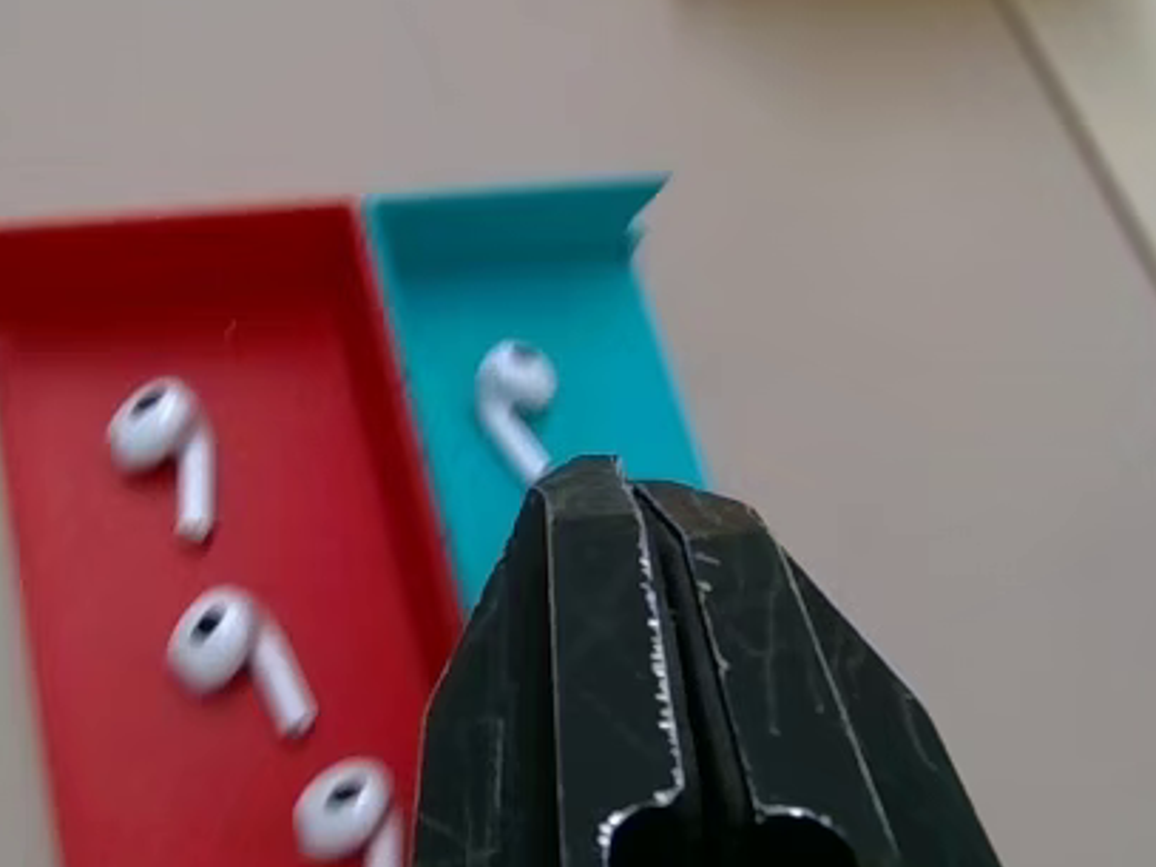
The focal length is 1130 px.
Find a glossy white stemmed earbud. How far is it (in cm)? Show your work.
Location: (518, 379)
Edge pixels: (516, 342), (516, 473)
Size in pixels = 473 - 342 = 131 px
Real size ~ 3.0 cm
Distance from the camera = focal length * real size / size in pixels = 1130 * 3.0 / 131 = 25.9 cm
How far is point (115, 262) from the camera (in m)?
0.221
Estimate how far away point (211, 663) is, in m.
0.204
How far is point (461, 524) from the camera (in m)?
0.239
